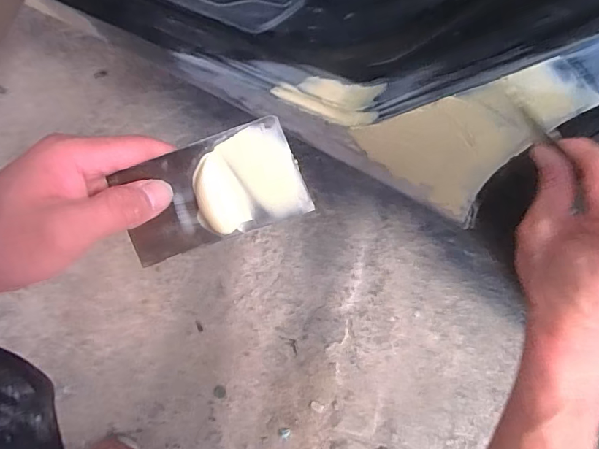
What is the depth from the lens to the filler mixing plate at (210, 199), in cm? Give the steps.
Edges: (128, 232), (299, 168)
Physical size parallel to the image plane: about 11.9 cm
Apparent size = sqrt((299 - 128)^2 + (232 - 168)^2) = 183 px
Focal length: about 430 px
Distance from the camera = focal length * physical size / apparent size = 430 * 11.9 / 183 = 28.0 cm
